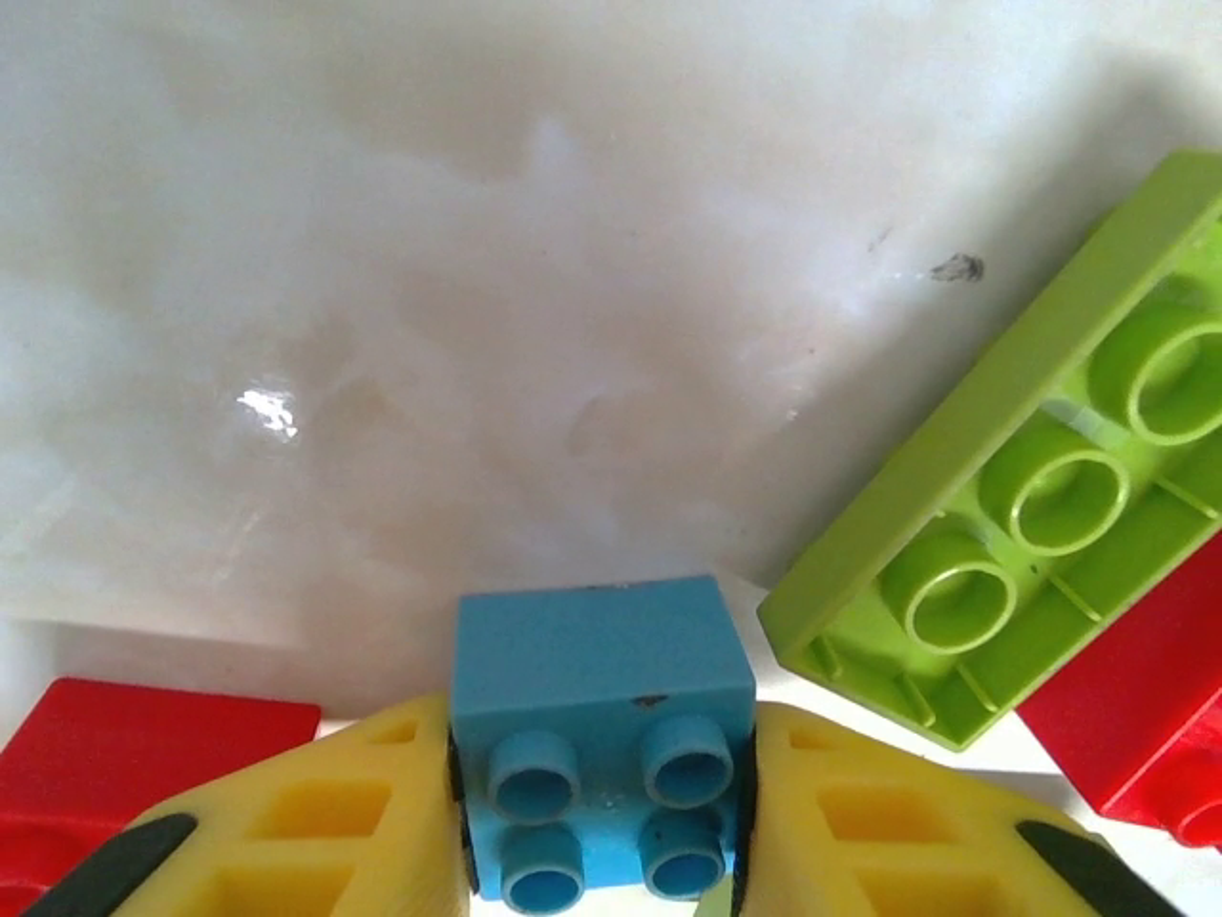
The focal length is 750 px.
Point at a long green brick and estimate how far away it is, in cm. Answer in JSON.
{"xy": [1058, 486], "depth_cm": 8.3}
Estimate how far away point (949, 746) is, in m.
0.095
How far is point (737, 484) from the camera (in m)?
0.089
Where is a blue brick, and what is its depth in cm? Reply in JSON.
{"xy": [596, 688], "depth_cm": 7.8}
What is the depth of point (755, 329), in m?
0.080
